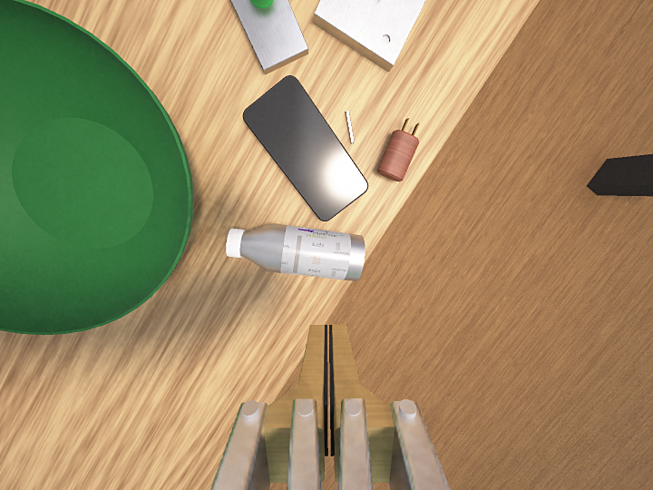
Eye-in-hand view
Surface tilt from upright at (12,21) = 30°
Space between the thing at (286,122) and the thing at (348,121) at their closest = 0.3 inches
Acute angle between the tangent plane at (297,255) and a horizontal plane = 3°
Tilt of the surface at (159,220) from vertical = 58°
